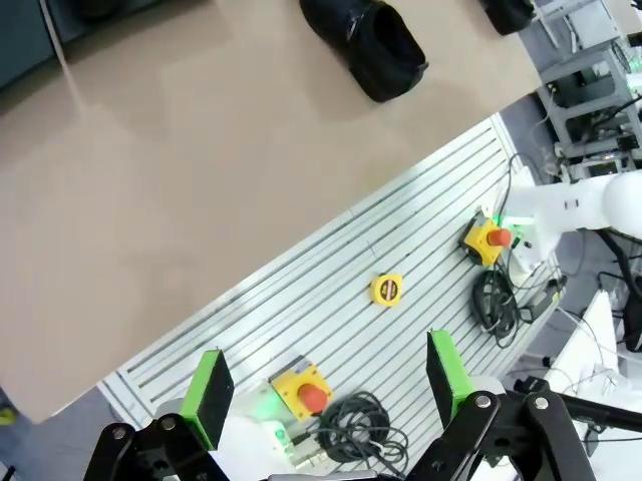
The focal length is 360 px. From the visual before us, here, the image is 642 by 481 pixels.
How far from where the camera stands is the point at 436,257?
0.735 meters

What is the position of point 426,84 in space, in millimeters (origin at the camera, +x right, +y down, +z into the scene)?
(179, -276, 567)

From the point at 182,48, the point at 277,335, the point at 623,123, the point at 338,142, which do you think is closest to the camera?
the point at 182,48

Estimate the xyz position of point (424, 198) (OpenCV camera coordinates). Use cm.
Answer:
(20.9, -9.6, 72.3)

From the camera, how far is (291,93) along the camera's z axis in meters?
0.467

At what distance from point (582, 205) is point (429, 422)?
22.41 inches

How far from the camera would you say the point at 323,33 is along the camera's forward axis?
474 mm

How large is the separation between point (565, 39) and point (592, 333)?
9.815ft

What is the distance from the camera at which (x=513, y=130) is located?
6.512 feet

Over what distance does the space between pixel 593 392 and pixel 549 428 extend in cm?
113.9

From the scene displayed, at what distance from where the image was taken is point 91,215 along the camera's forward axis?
36.3cm

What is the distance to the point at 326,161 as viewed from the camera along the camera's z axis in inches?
19.15

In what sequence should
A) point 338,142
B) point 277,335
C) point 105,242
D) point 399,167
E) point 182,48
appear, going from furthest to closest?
point 277,335 > point 399,167 > point 338,142 > point 182,48 > point 105,242

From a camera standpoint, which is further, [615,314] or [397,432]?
[615,314]

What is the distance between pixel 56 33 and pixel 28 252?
0.844 ft

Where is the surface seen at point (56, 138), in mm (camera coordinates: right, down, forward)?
(-319, -128, 342)

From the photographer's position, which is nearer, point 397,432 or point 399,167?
point 399,167

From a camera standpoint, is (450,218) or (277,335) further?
(450,218)

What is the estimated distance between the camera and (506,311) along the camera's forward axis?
2.555ft

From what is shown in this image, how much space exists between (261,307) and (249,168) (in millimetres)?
243

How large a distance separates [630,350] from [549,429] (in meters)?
2.849

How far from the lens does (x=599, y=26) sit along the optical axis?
2194mm

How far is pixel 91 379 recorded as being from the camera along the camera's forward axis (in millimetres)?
354
